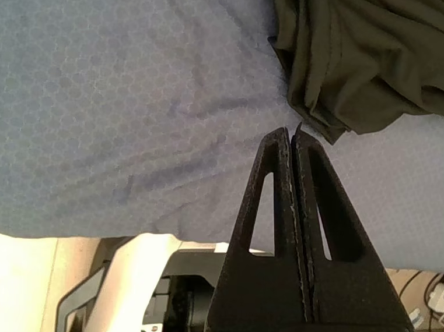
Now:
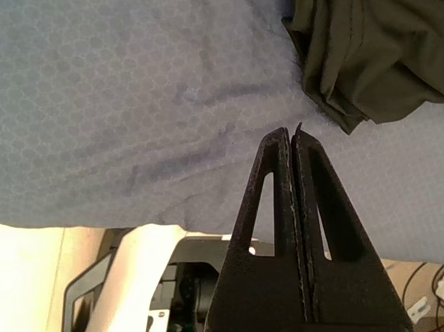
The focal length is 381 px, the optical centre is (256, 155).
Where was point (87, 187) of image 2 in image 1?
[85, 196]
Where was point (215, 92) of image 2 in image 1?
[207, 106]
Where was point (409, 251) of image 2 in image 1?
[394, 258]
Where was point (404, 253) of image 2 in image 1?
[389, 259]
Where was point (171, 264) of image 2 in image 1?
[165, 277]
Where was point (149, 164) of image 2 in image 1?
[144, 174]
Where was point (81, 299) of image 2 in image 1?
[74, 314]
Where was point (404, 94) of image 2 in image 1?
[383, 107]
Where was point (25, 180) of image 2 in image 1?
[26, 189]
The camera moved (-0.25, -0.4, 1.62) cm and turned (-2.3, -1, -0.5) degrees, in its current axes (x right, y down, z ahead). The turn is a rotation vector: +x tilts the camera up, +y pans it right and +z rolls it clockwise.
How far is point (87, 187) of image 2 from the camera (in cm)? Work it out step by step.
In image 1: (85, 196)
Lens distortion: small
Without the rotation = (85, 196) rotated by (2.3, 1, 0.5) degrees = (93, 179)
Disparity in y = 179 - 187 = -8 px, too small to triangulate
Estimated depth: about 24.7 cm
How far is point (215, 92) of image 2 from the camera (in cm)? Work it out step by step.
In image 1: (207, 106)
Lens distortion: small
Without the rotation = (207, 106) rotated by (2.3, 1, 0.5) degrees = (214, 90)
Disparity in y = 90 - 92 = -2 px, too small to triangulate
Estimated depth: about 23.6 cm
